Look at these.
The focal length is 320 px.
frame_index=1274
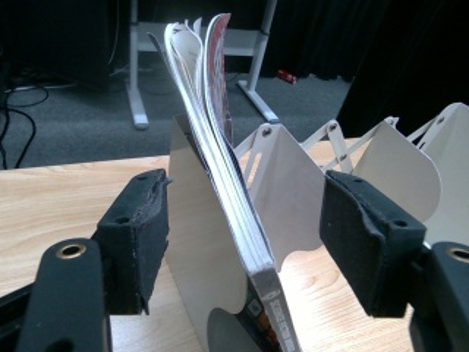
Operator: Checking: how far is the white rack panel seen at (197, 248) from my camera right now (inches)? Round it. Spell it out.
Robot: Nine inches.
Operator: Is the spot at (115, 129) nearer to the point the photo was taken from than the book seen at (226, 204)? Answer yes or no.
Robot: No.
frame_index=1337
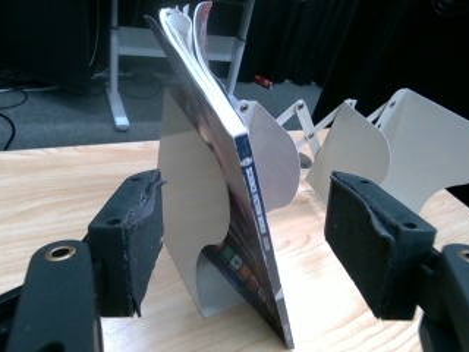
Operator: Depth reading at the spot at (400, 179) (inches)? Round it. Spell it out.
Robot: Nineteen inches.
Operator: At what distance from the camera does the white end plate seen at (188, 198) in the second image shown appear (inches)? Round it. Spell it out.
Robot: Eleven inches.
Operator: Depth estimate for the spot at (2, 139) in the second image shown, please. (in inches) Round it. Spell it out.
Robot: Fifty-one inches.
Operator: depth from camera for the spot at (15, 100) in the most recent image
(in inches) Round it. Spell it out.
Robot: Sixty-one inches.
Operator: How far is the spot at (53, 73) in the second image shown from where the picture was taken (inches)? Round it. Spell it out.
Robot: Sixty inches.
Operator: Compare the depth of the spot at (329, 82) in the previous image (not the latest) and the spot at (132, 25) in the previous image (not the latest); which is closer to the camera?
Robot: The spot at (132, 25) in the previous image (not the latest).
